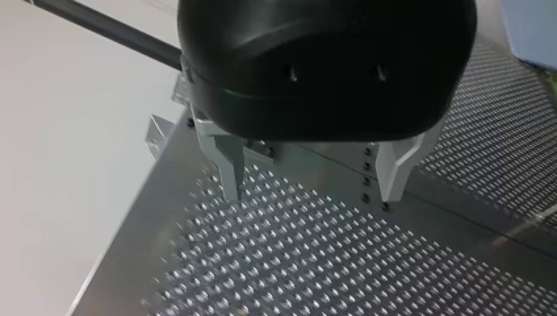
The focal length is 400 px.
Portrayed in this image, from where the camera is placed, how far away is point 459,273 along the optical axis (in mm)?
510

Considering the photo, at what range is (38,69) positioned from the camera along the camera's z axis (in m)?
0.46

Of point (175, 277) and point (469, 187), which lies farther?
point (469, 187)

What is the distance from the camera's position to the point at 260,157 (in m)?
0.49

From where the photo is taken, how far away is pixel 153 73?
55.0 cm

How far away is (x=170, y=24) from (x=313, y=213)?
0.38 metres

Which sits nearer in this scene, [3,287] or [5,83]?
[3,287]

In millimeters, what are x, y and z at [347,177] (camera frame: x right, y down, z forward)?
(86, 9, 533)

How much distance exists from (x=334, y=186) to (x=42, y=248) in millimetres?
323

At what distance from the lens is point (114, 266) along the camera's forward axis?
344 millimetres

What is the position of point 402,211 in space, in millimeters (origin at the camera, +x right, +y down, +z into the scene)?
(160, 55, 536)

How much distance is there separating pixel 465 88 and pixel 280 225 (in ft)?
2.00

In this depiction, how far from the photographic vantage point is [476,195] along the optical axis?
2.061 ft

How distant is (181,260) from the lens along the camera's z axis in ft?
1.22

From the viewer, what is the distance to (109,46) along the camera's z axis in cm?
54.2

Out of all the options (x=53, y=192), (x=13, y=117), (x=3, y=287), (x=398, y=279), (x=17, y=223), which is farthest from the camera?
(x=398, y=279)

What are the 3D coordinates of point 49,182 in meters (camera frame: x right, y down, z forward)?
(-0.218, 0.011, 0.374)

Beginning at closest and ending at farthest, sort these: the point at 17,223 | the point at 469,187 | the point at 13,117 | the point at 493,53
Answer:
1. the point at 17,223
2. the point at 13,117
3. the point at 469,187
4. the point at 493,53

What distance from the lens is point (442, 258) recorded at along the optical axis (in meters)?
0.51

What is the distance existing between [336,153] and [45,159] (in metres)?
0.35

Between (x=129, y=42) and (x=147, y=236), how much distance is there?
32.7cm

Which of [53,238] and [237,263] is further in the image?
[237,263]

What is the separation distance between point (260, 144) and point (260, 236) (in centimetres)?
12.7
